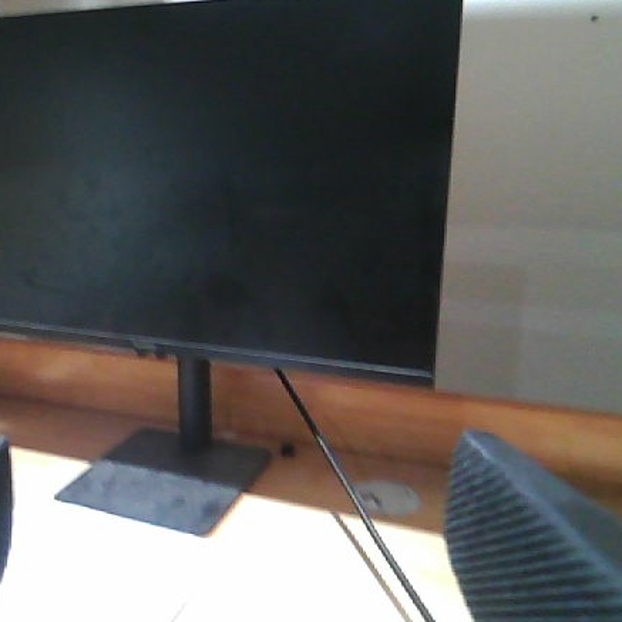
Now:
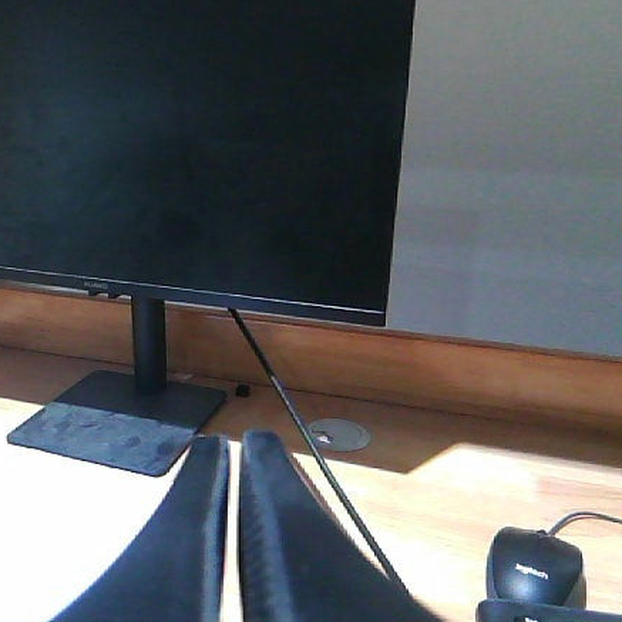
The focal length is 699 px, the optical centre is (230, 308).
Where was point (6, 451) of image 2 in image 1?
[55, 509]
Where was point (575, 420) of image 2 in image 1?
out of view
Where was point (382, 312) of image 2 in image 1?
[430, 375]
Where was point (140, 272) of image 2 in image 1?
[186, 333]
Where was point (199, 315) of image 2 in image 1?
[245, 374]
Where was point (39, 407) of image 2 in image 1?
[86, 466]
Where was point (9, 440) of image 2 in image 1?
[57, 498]
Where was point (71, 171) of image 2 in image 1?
[122, 236]
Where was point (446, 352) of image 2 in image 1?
[496, 413]
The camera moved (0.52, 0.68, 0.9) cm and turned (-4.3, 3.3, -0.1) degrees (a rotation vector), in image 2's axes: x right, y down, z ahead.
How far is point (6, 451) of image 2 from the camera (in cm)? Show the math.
Same point in image 1: (55, 509)
Lens distortion: small
Without the rotation = (55, 509) rotated by (4.3, -3.3, 0.1) degrees = (15, 456)
Parallax in x = 15 - 6 = 9 px, too small to triangulate
Depth ≈ 67.7 cm
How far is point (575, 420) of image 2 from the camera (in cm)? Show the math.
Same point in image 1: out of view, so can't triangulate
Depth ≈ 72.2 cm
